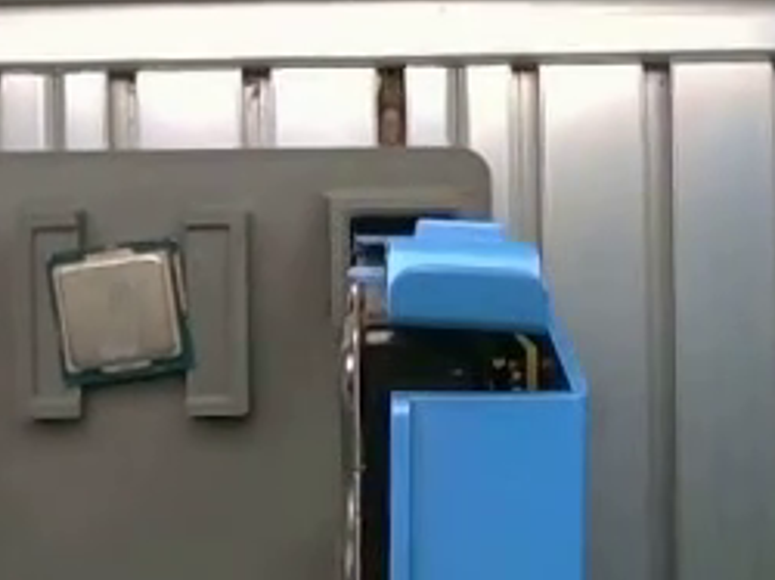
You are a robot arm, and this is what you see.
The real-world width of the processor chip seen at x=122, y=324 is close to 3.6 cm.
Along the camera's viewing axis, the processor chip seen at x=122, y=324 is 34.5 cm out.
